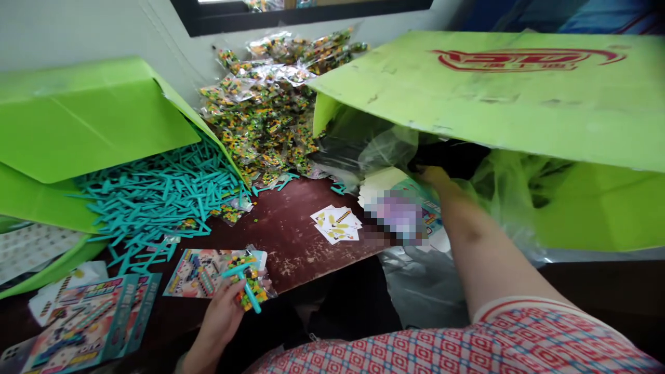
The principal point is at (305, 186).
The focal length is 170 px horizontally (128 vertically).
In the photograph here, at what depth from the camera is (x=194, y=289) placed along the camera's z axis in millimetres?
394

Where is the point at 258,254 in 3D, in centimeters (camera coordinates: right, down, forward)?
(-12.1, 23.6, 43.0)

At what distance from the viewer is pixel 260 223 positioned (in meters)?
0.535

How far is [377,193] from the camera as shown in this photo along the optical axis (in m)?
0.502

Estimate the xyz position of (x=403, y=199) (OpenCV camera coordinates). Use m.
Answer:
(0.288, 0.052, 0.481)

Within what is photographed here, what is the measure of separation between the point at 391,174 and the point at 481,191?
0.269 meters

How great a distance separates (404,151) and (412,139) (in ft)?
0.168

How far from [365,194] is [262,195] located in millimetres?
356

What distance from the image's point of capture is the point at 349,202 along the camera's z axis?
0.553 metres

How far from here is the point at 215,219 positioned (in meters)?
0.549

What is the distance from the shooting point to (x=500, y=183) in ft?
1.477

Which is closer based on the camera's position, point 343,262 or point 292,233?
point 343,262

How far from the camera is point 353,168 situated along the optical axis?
1.908ft

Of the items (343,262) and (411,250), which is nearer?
(343,262)

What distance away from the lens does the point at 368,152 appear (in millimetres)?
539

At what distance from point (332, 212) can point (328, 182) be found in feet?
0.531

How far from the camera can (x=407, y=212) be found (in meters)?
0.467

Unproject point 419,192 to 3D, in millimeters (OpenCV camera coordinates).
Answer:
(341, 25, 491)

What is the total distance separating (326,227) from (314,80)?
510 mm

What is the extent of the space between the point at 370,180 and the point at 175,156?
652 mm
